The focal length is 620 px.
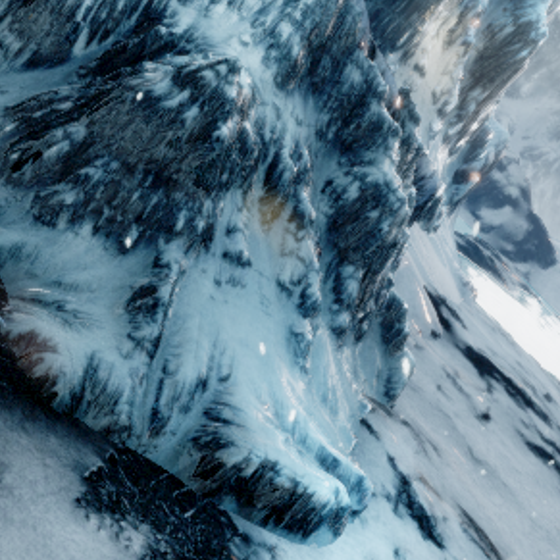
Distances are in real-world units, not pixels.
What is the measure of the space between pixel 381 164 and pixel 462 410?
22.8 feet

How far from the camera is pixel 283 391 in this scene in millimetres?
8587

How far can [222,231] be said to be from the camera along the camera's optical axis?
8762 mm

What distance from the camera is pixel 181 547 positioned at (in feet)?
18.2

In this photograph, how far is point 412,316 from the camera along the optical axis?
1788cm

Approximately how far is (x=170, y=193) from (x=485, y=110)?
23.6m

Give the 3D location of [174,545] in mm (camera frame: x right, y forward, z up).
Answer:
(-969, 5453, -2377)

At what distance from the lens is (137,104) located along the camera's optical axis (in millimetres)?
7584

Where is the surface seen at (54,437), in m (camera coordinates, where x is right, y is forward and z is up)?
(-2.14, 5.56, -1.50)

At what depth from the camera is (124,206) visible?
758 cm

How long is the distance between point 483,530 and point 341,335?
4183mm

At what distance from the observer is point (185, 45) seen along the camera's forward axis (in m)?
9.26

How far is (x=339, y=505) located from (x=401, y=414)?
500cm

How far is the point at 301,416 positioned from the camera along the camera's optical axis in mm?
8593

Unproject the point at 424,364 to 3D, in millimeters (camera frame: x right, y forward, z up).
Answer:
(3410, 16111, -2086)

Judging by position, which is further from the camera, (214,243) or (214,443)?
(214,243)

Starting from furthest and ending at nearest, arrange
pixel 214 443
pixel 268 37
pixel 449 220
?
pixel 449 220 > pixel 268 37 > pixel 214 443

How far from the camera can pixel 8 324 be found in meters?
5.89

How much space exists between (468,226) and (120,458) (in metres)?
51.7

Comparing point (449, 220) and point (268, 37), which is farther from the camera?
point (449, 220)

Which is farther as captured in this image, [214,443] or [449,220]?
[449,220]

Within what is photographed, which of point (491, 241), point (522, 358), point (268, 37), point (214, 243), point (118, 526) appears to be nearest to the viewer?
point (118, 526)

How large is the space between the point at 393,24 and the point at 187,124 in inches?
654
